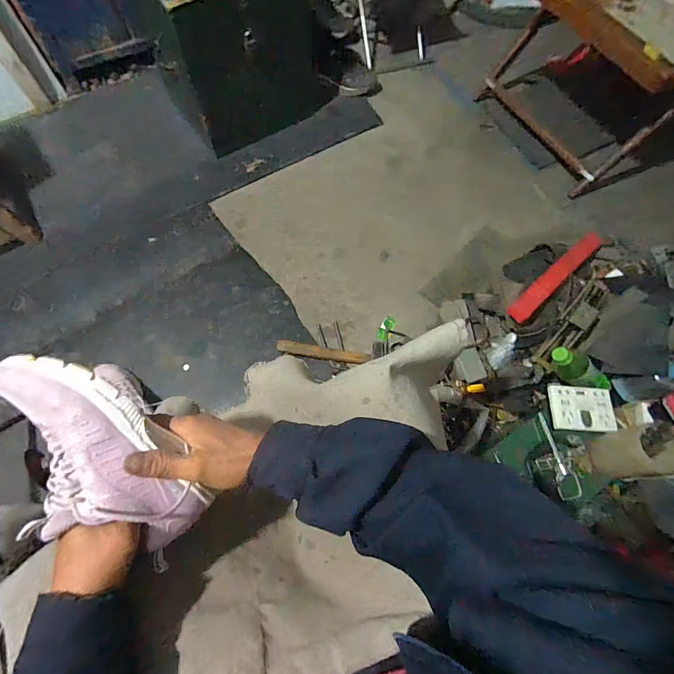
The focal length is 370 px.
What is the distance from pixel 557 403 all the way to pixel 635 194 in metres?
0.772

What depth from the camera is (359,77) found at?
1166 mm

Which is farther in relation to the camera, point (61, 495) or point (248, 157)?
point (248, 157)

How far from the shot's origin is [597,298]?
2.636 feet

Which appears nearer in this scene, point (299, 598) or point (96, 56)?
point (299, 598)

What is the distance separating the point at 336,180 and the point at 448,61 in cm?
60.8

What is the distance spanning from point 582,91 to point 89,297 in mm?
1436

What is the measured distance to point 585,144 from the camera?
1.097 metres

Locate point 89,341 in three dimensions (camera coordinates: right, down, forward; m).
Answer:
(-0.567, 0.011, 0.838)

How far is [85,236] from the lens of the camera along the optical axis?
3.152ft

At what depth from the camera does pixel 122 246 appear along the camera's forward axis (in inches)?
38.36

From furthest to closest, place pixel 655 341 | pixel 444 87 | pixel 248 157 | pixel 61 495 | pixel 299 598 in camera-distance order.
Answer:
pixel 444 87
pixel 248 157
pixel 655 341
pixel 299 598
pixel 61 495

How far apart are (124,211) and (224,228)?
31.1 cm

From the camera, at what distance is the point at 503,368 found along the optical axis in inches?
31.99

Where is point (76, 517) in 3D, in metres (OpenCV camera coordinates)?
(-0.201, 0.140, 0.276)

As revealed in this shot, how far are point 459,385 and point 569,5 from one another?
1.082 m

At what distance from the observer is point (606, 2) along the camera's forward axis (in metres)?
0.956

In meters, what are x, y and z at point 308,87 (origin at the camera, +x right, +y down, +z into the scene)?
(-0.082, -0.709, 1.074)

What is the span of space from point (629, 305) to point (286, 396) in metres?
0.729

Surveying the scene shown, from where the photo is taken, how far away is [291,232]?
100.3 centimetres

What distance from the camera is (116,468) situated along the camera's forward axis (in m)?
0.300

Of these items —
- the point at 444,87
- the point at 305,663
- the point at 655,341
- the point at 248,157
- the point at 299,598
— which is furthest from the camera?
the point at 444,87

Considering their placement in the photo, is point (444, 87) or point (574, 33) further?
point (444, 87)
